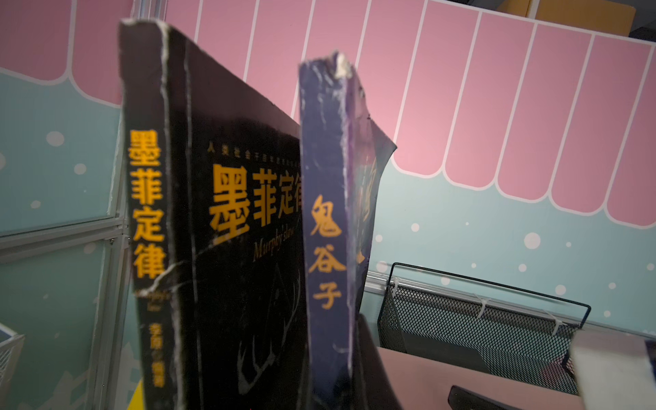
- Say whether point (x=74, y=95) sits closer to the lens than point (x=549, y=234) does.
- yes
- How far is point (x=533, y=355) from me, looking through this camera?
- 17.6 inches
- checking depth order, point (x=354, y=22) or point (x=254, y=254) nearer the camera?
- point (x=254, y=254)
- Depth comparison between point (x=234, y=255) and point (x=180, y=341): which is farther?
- point (x=234, y=255)
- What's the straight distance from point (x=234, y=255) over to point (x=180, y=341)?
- 1.2 inches
